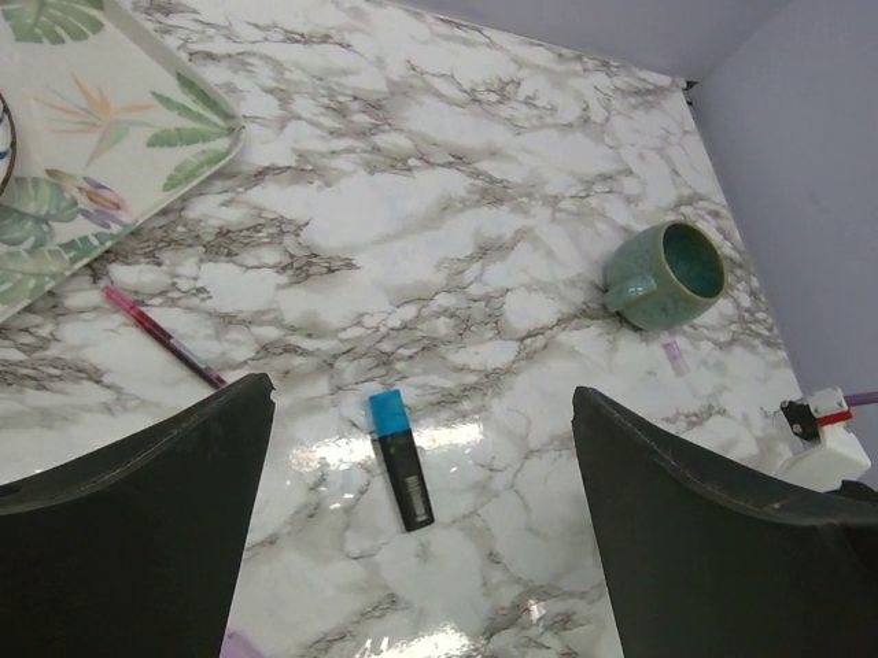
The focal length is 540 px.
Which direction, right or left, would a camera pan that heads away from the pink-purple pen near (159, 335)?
right
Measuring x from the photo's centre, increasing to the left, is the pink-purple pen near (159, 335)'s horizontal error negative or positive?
positive
